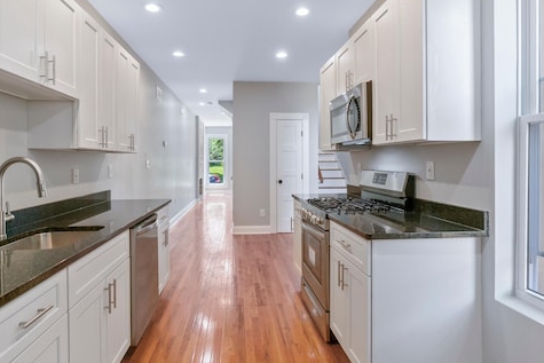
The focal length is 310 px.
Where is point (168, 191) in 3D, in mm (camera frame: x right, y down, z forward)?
(-1941, 178, 5872)

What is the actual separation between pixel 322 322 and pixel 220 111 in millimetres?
7337

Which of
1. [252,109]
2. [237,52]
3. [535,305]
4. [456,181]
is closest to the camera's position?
[535,305]

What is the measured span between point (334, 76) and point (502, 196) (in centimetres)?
179

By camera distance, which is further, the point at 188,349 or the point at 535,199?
the point at 188,349

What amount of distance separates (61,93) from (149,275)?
1.40 m

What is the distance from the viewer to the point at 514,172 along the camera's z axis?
164 centimetres

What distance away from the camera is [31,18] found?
58.8 inches

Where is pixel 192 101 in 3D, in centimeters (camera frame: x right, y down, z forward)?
(-187, -190, 725)

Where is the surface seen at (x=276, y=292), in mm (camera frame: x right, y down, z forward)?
(38, 1075, 3175)

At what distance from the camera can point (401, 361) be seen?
1708 mm

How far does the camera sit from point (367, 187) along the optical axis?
2918 millimetres

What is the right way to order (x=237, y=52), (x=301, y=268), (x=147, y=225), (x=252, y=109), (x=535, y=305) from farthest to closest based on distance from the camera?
(x=252, y=109), (x=237, y=52), (x=301, y=268), (x=147, y=225), (x=535, y=305)

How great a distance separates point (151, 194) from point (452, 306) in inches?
165

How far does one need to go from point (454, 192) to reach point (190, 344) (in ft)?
6.58

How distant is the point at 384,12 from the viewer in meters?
2.01

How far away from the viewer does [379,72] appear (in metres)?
2.10

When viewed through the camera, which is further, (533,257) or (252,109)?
(252,109)

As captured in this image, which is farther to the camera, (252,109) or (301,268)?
(252,109)

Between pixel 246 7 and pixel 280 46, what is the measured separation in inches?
40.7

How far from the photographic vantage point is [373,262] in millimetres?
1672

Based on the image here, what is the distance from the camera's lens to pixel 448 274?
1731 mm

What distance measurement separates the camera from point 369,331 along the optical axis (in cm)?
169
